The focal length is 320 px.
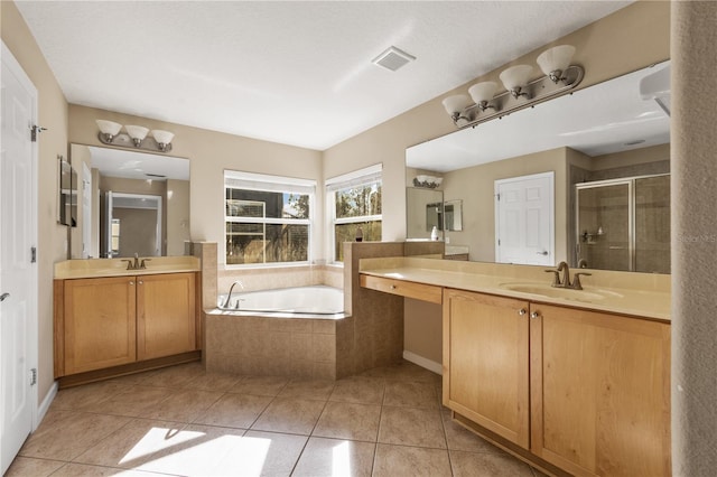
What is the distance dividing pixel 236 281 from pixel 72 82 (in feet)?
7.20

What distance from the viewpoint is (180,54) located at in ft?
7.00

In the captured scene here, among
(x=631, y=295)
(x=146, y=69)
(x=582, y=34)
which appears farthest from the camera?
(x=146, y=69)

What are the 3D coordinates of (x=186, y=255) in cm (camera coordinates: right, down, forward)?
(-177, 18, 334)

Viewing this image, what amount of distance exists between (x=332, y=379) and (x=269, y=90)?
7.81 ft

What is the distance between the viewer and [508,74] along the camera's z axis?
2.08 meters

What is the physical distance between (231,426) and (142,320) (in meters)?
1.40

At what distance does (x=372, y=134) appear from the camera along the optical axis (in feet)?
11.4

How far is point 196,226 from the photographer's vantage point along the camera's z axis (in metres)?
3.45

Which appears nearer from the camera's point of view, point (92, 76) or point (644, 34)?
point (644, 34)

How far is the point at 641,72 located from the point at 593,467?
1.90 m

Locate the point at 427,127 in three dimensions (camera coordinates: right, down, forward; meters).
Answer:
(0.60, -0.97, 2.83)

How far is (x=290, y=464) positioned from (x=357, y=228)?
2.61m

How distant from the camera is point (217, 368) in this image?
108 inches

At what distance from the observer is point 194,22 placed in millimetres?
1843

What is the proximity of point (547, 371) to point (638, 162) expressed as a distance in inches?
47.4

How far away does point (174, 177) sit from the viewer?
332cm

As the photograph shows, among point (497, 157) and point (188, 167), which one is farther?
point (188, 167)

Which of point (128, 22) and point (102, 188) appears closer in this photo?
point (128, 22)

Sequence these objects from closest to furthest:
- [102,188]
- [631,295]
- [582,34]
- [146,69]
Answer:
[631,295]
[582,34]
[146,69]
[102,188]

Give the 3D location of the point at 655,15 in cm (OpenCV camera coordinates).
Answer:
(148, -111, 161)

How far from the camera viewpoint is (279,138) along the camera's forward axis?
150 inches

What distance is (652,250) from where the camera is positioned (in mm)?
1657
